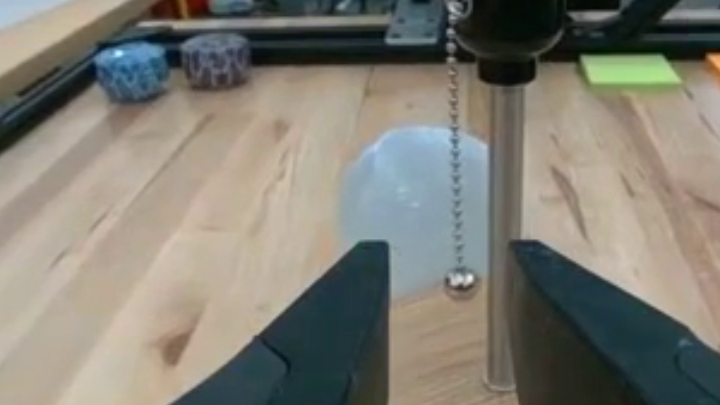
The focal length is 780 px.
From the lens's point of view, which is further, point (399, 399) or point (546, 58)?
point (546, 58)

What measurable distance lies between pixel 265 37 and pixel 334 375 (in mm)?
649

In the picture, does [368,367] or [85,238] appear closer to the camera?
[368,367]

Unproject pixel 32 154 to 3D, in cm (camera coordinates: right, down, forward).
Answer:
(-22.4, -3.4, 53.8)

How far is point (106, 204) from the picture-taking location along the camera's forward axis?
471mm

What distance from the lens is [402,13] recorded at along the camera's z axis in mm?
696

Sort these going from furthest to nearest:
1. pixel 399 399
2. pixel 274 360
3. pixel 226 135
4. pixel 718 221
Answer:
pixel 226 135, pixel 718 221, pixel 399 399, pixel 274 360

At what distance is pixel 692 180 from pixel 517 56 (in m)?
0.271

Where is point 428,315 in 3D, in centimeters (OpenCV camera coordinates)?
(3.1, 5.0, 35.0)

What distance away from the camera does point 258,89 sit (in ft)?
2.031

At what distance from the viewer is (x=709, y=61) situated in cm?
60.6

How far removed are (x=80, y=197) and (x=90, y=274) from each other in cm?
8.9

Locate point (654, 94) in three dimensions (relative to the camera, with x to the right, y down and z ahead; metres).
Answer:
(0.215, -0.079, 0.554)

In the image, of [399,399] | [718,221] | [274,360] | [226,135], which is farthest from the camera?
[226,135]

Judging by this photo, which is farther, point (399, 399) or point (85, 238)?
point (85, 238)

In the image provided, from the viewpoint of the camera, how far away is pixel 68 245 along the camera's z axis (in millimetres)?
430

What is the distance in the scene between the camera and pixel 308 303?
83 mm

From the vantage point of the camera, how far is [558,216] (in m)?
0.424

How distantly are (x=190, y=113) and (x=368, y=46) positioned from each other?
162mm

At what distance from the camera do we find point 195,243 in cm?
42.6

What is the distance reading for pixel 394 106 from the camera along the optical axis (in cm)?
56.7

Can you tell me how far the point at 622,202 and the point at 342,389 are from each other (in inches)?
15.59

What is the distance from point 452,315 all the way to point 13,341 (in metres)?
0.197
